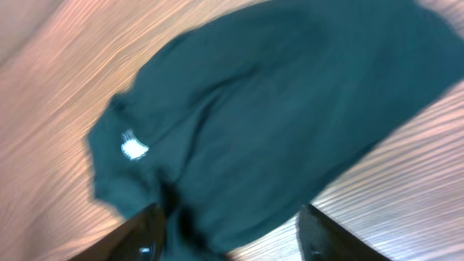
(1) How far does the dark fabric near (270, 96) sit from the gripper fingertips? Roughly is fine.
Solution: 8 inches
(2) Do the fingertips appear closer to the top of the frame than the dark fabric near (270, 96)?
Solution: no
